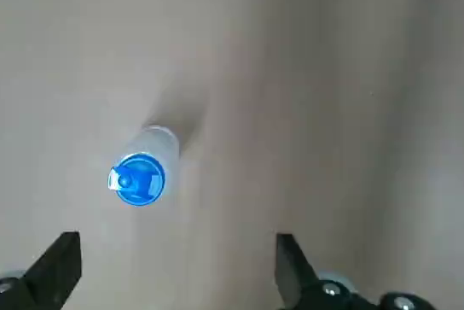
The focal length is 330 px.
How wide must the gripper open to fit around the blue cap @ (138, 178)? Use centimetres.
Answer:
Just about 6.5 cm.
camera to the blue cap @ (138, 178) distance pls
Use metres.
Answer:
Looks like 0.410 m.
